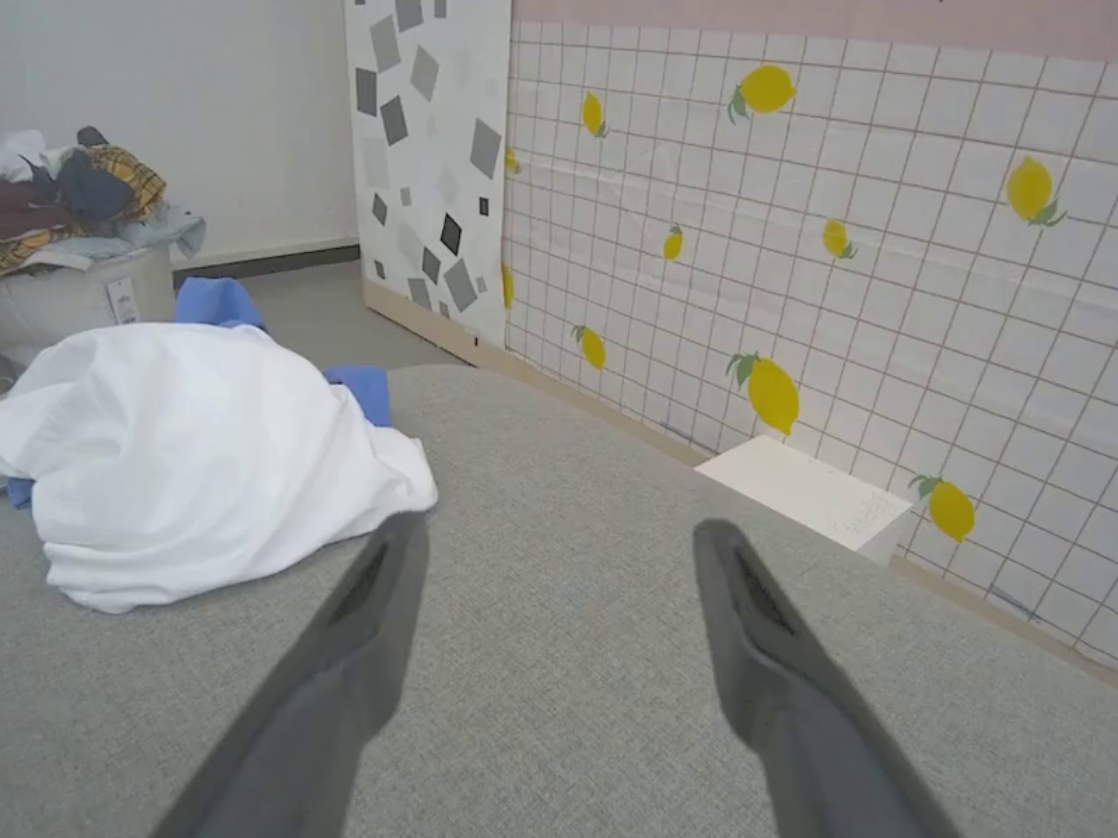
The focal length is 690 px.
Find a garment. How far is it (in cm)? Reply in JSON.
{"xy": [199, 448], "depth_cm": 32.7}
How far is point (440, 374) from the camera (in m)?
0.592
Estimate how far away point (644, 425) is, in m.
1.135
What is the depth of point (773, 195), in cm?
85.1
